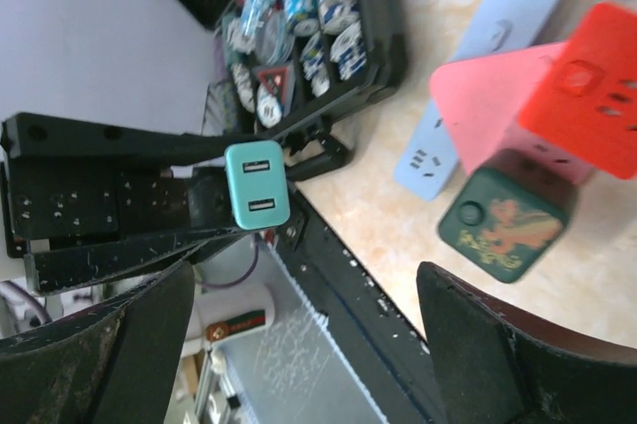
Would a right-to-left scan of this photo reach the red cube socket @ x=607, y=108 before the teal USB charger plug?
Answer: yes
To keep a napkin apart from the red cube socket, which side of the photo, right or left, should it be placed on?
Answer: left
